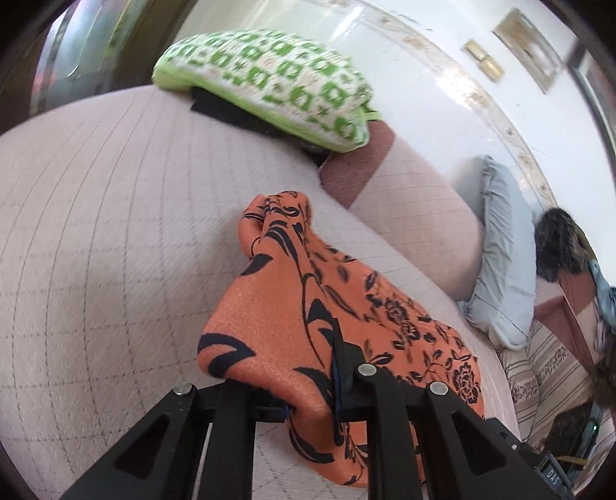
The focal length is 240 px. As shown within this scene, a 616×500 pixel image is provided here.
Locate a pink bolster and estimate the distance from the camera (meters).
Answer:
(412,215), 0.580 meters

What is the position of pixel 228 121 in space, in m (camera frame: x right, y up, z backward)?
(-0.173, 0.315, -0.430)

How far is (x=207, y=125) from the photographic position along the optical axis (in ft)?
1.26

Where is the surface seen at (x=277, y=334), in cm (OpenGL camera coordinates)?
(-1.1, -2.5, -8.2)

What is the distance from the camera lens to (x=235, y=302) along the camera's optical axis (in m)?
0.09

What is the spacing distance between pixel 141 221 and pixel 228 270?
0.336 feet

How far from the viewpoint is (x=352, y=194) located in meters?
0.57

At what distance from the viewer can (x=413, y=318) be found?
0.966ft

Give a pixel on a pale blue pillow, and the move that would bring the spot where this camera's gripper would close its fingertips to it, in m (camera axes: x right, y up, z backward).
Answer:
[504,253], offset (0.570, 0.067, -0.376)

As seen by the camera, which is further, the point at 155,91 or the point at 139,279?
the point at 155,91

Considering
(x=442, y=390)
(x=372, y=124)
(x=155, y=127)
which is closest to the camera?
(x=442, y=390)

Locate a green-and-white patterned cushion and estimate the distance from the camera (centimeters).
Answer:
(269, 84), 37.0 centimeters

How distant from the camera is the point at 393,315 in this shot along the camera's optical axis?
273mm

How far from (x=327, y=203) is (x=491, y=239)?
53.3 centimetres

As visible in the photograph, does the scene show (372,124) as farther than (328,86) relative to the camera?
Yes

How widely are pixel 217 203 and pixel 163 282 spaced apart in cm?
13.2

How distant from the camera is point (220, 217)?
251 millimetres

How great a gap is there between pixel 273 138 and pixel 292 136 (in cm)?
4.5

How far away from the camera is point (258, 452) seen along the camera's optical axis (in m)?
0.12

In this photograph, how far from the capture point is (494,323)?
48.2 centimetres

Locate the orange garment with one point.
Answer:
[292, 307]
